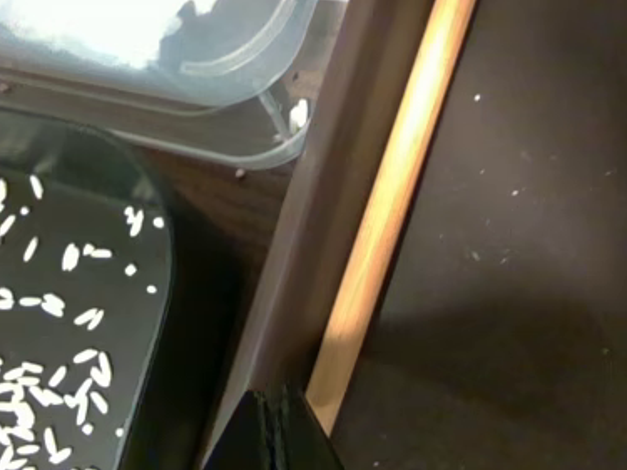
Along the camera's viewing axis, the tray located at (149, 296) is 12.7 cm out.
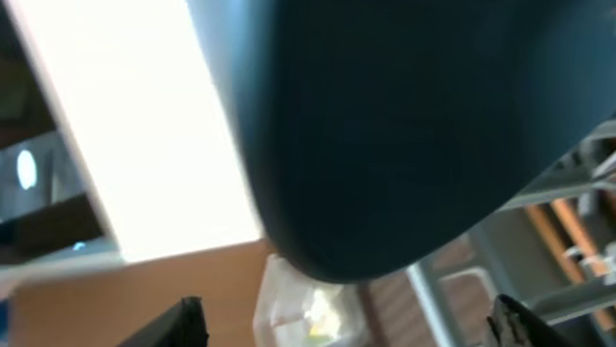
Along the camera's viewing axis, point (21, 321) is 110.7 cm out.
